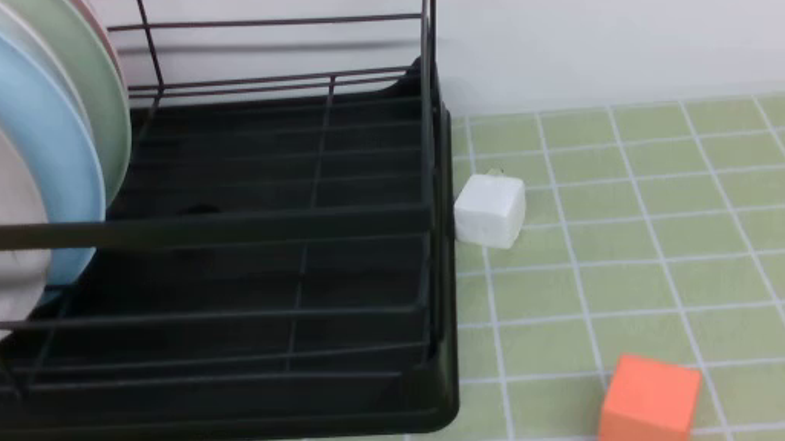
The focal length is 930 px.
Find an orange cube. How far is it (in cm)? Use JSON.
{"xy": [651, 417], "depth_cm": 40.9}
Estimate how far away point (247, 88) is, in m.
0.723
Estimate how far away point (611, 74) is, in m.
0.713
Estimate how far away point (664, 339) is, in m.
0.506
